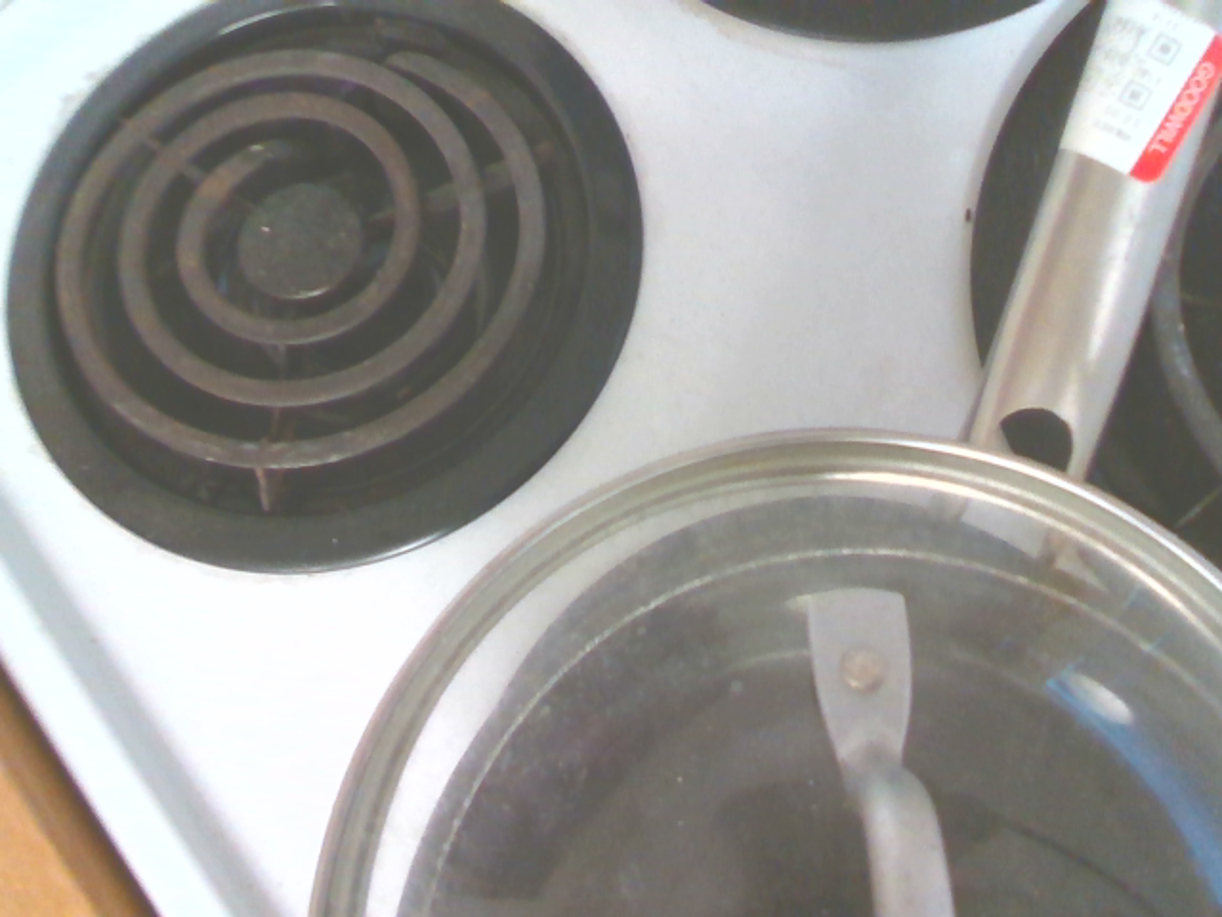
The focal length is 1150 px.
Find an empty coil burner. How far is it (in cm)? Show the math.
Location: (308, 268)
Edge pixels: (12, 284), (636, 284)
Size in pixels = 636 - 12 = 624 px
True size ≈ 18.1 cm
Depth = focal length · true size / size in pixels = 1150 · 18.1 / 624 = 33.4 cm
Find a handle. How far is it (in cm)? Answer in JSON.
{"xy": [1104, 249], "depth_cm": 22.3}
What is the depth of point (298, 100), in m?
0.34
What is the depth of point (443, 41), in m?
0.35
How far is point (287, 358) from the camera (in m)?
0.32
